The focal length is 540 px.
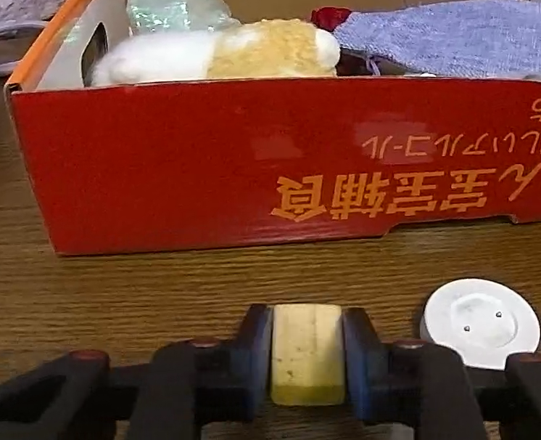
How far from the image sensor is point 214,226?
198 millimetres

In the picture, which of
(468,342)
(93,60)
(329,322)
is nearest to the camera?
(329,322)

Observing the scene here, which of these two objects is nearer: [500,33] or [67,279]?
[67,279]

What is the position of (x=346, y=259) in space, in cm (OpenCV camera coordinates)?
(2.9, 1.5, 20.3)

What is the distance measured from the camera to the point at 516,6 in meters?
0.278

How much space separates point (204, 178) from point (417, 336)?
89 millimetres

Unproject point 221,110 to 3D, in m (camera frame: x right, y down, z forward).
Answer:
(-0.015, -0.034, 0.166)

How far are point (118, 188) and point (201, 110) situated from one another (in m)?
0.043

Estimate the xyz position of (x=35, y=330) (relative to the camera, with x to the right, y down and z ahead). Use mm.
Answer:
(-83, 39, 175)

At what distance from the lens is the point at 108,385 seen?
3.71 inches

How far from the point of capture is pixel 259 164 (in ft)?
0.593

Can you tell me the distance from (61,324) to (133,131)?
7.2 centimetres

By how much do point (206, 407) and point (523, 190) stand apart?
0.537 feet

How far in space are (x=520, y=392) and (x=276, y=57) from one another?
0.170 m

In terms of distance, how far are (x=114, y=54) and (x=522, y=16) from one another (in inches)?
8.75

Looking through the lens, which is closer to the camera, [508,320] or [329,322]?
[329,322]

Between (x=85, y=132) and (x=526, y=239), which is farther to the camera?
(x=526, y=239)

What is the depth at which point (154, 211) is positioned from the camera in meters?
0.190

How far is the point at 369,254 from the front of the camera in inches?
8.13

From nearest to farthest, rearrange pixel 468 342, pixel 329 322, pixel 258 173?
pixel 329 322
pixel 468 342
pixel 258 173

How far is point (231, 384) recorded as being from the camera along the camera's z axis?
0.096 m

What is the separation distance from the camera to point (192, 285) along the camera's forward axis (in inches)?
7.60

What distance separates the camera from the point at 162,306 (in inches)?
7.30
